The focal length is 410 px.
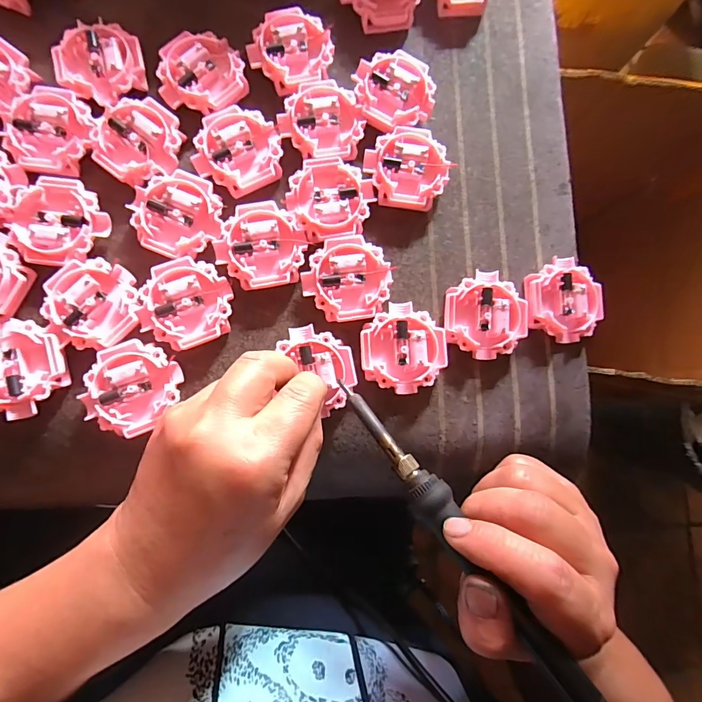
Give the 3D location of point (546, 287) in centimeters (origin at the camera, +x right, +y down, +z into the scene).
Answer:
(12.6, -4.1, 26.3)

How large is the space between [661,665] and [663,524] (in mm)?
377

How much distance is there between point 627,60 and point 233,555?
3.966 feet

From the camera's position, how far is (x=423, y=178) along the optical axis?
26.6 cm

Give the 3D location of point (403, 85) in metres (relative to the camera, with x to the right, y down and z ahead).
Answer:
(0.034, -0.175, 0.268)

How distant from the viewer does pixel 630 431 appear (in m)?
0.857

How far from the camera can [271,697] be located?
222 mm

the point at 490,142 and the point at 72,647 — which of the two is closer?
the point at 72,647

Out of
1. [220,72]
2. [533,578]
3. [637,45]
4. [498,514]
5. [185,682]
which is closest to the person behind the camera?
[533,578]

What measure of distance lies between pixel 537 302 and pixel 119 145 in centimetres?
28.1

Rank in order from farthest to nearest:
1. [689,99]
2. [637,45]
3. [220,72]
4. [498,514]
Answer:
[637,45] → [689,99] → [220,72] → [498,514]

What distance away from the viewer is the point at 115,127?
0.818 ft

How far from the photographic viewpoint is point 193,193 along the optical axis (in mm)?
247

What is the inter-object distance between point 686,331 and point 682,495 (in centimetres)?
53.9

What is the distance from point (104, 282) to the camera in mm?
240

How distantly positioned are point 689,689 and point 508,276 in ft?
4.390

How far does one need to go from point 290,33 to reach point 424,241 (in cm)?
16.0

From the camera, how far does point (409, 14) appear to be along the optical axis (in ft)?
0.917

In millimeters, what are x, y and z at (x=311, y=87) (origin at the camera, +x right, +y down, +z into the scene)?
(-26, -171, 264)

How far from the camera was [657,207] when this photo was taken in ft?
2.203

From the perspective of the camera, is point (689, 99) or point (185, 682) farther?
point (689, 99)

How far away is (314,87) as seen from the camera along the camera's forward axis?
10.40 inches
